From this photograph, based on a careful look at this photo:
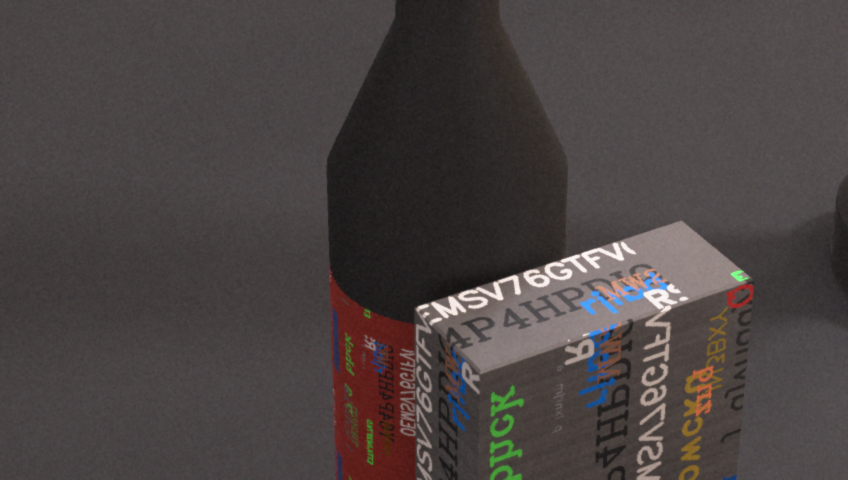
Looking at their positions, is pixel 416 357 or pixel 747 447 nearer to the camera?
pixel 416 357

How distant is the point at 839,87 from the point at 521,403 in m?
0.51

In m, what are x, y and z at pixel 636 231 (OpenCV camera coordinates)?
(0.094, -0.004, 1.055)

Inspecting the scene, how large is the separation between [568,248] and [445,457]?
33.1 centimetres

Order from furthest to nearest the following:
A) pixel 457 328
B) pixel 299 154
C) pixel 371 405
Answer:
pixel 299 154, pixel 371 405, pixel 457 328

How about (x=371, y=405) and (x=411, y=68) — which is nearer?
(x=411, y=68)

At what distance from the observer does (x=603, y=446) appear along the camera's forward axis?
727 mm

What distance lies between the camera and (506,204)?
71.9 centimetres

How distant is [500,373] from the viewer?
0.69 metres

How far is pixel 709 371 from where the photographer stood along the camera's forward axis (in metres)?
0.73

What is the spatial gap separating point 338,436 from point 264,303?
22.4 centimetres

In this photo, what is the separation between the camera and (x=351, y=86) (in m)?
1.17

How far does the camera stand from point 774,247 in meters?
1.04

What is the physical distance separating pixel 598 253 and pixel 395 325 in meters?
0.07

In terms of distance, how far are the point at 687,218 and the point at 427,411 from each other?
0.36m

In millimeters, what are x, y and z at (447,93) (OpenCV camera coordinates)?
(7, -44, 709)

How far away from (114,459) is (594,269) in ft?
0.89

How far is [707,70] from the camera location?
1.18m

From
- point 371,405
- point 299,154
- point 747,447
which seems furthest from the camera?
point 299,154

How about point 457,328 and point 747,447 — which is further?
point 747,447

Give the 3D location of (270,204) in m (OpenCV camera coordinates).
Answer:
(-0.069, -0.016, 1.075)

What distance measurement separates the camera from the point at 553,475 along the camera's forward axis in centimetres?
72.2

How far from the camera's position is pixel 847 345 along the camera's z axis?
98.2cm
